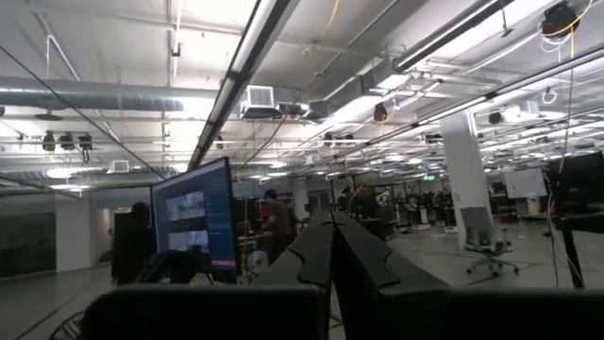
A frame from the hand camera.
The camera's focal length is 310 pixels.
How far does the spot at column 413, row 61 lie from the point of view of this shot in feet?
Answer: about 10.3 ft
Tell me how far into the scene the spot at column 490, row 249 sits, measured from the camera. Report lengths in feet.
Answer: about 14.5 ft
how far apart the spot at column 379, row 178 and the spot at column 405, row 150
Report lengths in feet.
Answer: about 2.4 ft
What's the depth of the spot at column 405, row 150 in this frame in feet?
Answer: about 18.9 ft
